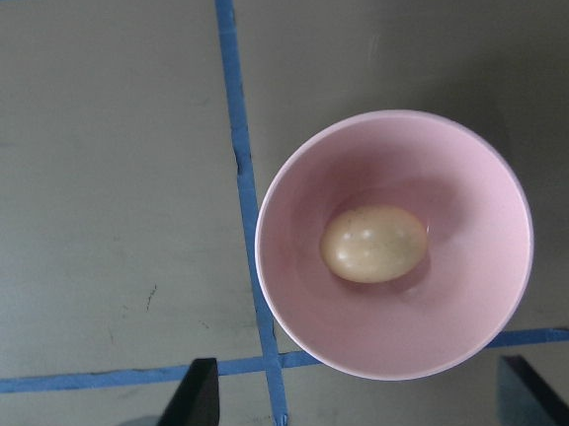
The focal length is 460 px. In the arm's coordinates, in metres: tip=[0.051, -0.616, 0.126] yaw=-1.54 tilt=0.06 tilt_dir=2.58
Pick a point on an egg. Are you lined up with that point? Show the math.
Egg: at (371, 244)
Where the gripper would land: (346, 283)
Error right in the image ≈ 0.014 m
Error up in the image ≈ 0.023 m
Image right, in the arm's axes = (cos(yaw), sin(yaw)) = (cos(-1.54), sin(-1.54)) = (0.031, -1.000)
Image up, in the arm's axes = (-sin(yaw), cos(yaw)) = (1.000, 0.031)
Move = error right × image right + error up × image up = 0.014 × (0.031, -1.000) + 0.023 × (1.000, 0.031) = (0.023, -0.013) m
Goal = tip + move = (0.051, -0.616) + (0.023, -0.013) = (0.074, -0.629) m
Distance to move = √(0.023² + (-0.013)²) = 0.026 m
Lined up (within 0.02 m)? 0.026 ≥ 0.02, so no
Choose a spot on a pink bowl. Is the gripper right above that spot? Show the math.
Pink bowl: at (407, 327)
Where the gripper would land: (346, 283)
Error right in the image ≈ 0.035 m
Error up in the image ≈ -0.028 m
Image right, in the arm's axes = (cos(yaw), sin(yaw)) = (cos(-1.54), sin(-1.54)) = (0.031, -1.000)
Image up, in the arm's axes = (-sin(yaw), cos(yaw)) = (1.000, 0.031)
Move = error right × image right + error up × image up = 0.035 × (0.031, -1.000) + (-0.028) × (1.000, 0.031) = (-0.027, -0.036) m
Goal = tip + move = (0.051, -0.616) + (-0.027, -0.036) = (0.024, -0.652) m
Distance to move = √((-0.027)² + (-0.036)²) = 0.045 m
Lined up (within 0.02 m)? 0.045 ≥ 0.02, so no
